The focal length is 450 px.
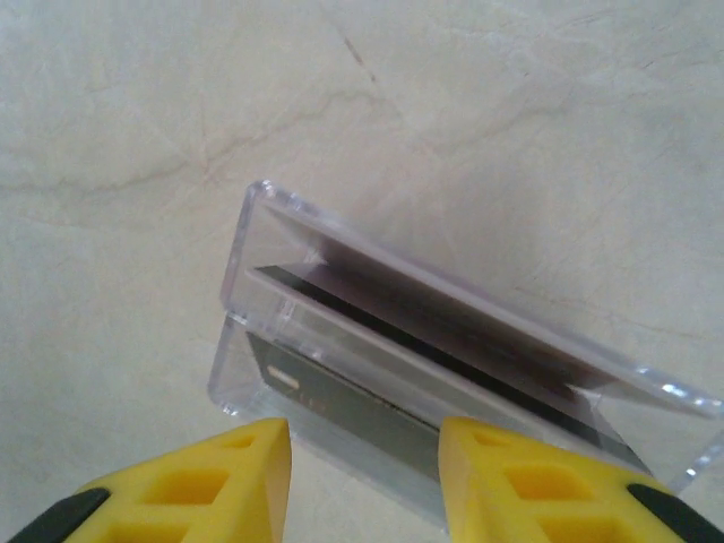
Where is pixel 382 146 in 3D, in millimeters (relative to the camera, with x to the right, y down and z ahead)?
(9, -42, 148)

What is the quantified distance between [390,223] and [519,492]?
0.097 m

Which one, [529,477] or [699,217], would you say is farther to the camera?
[699,217]

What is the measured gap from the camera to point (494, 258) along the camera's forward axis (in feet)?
0.471

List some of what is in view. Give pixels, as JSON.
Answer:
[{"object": "clear case", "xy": [339, 283]}]

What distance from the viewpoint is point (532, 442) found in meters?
0.076

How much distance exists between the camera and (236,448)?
0.076 meters

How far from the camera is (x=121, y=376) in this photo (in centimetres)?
19.3

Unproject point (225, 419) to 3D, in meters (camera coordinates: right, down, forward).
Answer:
(-0.054, 0.060, 0.182)

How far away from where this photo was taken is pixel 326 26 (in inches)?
5.77

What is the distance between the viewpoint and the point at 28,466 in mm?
219

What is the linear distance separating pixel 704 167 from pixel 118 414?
9.31 inches

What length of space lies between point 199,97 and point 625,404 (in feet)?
0.585

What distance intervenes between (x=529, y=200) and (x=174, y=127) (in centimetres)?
13.1

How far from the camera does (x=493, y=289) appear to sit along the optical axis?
0.145m

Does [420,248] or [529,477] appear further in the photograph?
[420,248]

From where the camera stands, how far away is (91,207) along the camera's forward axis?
7.24 inches

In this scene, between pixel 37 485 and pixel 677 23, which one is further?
pixel 37 485
